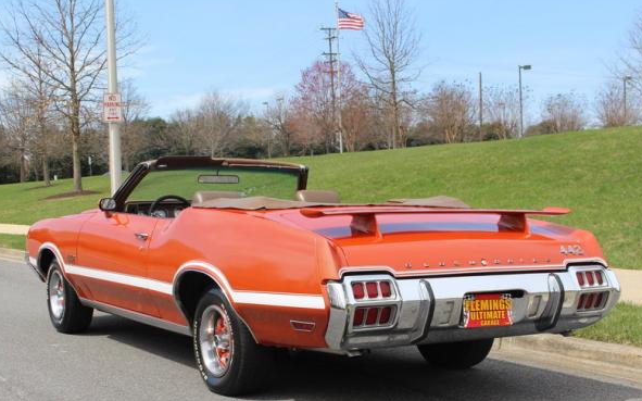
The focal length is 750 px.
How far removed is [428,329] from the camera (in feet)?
13.1

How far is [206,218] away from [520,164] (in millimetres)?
17835

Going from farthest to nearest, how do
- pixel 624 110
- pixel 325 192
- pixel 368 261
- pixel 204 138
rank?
pixel 204 138 → pixel 624 110 → pixel 325 192 → pixel 368 261

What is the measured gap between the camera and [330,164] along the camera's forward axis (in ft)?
109

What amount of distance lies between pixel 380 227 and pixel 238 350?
1129 millimetres

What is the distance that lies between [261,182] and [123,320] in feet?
7.82

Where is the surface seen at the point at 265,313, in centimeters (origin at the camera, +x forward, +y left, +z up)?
(421, 31, -63)

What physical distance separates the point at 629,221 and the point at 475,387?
9.34 m

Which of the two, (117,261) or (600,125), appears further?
(600,125)

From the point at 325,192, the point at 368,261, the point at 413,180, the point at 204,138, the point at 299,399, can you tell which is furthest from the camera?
the point at 204,138

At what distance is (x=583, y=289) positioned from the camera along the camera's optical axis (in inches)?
174

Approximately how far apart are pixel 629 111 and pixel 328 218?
165 feet

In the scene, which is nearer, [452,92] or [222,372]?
[222,372]

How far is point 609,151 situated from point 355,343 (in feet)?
59.8

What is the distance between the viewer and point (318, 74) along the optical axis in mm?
62047

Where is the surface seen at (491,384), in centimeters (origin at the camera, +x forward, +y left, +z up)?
(521, -118, -127)

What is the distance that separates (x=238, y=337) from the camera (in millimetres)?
4470

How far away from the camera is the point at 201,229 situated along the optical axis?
15.8ft

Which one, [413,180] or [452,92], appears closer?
[413,180]

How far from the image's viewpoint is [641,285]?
889 cm

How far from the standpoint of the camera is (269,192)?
5500 mm

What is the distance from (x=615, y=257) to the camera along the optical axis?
1136 centimetres

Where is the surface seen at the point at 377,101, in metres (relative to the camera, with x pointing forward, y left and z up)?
(45.06, -3.39, 5.94)
